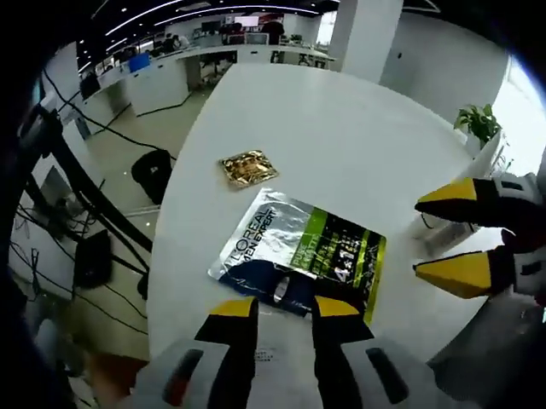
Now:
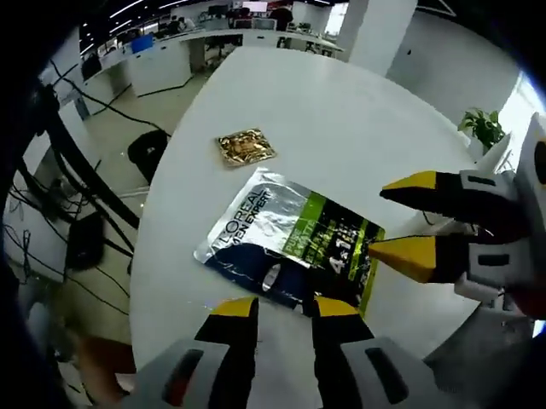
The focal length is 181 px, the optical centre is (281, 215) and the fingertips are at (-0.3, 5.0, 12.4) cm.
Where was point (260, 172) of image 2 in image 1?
[264, 192]
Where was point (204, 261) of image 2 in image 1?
[218, 277]
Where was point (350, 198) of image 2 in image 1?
[349, 210]
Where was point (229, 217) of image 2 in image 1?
[238, 236]
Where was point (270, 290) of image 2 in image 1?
[281, 301]
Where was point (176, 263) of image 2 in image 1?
[190, 281]
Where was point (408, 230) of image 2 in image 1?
[408, 236]
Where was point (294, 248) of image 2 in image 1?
[301, 261]
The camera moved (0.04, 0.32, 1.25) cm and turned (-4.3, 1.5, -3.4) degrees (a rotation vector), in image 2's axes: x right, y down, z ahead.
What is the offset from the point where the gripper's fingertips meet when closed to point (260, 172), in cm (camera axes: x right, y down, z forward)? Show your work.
In image 1: (264, 192)
Lens distortion: small
Corrected for the turn = (264, 192) rotated by (4.3, -1.5, 3.4) degrees = (261, 177)
Disparity in y = 177 - 172 = 5 px, too small to triangulate
Depth by eye ≈ 19.5 cm
Right of the camera = (x - centre x) × depth / focal length = (260 - 281) × 19.5 / 181 = -2.3 cm
Down from the camera = (y - centre y) × depth / focal length = (172 - 215) × 19.5 / 181 = -4.6 cm
From the fingertips = (right, down, depth) - fingertips = (-2.3, -4.6, 19.5) - (-0.3, 5.0, 12.4) = (-2.0, -9.6, 7.1) cm
Between the fingers? no
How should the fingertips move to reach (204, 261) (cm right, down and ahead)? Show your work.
In image 1: (218, 277)
Lens distortion: small
Corrected for the turn = (218, 277) rotated by (4.3, -1.5, 3.4) degrees = (211, 259)
Disparity in x = 211 - 204 = 7 px, too small to triangulate
Depth by eye ≈ 14.2 cm
Right of the camera ≈ -6.7 cm
Down from the camera ≈ 4.0 cm
From the fingertips = (right, down, depth) - fingertips = (-6.7, 4.0, 14.2) - (-0.3, 5.0, 12.4) = (-6.4, -1.0, 1.8) cm
Between the fingers? no
